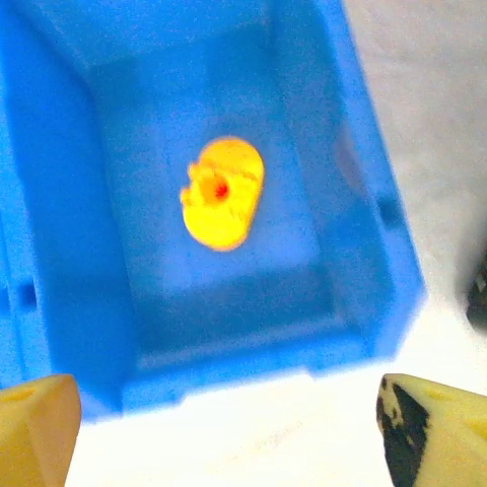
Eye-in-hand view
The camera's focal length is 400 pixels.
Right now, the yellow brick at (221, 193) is 15 cm from the gripper tips.
